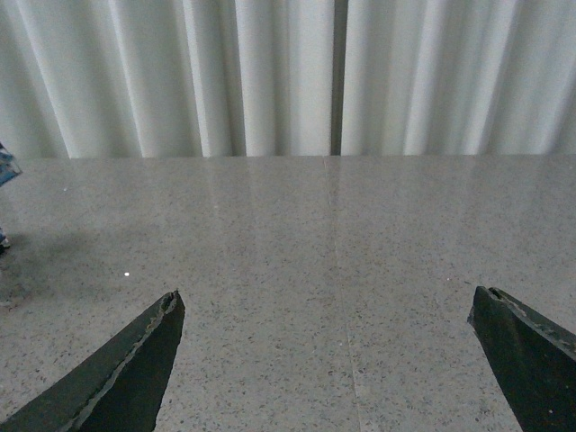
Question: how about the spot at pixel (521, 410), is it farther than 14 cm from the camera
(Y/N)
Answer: N

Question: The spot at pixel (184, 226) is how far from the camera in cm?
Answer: 44.9

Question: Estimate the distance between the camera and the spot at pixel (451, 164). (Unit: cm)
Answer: 61.9

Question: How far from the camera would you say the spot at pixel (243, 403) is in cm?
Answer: 24.5

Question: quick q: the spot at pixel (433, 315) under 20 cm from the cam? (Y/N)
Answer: N

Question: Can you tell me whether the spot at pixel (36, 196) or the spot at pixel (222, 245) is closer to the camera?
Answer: spot at pixel (222, 245)

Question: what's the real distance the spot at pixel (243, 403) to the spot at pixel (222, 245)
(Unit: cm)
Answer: 19.7

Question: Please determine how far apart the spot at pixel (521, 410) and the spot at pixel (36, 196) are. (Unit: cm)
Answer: 62.7

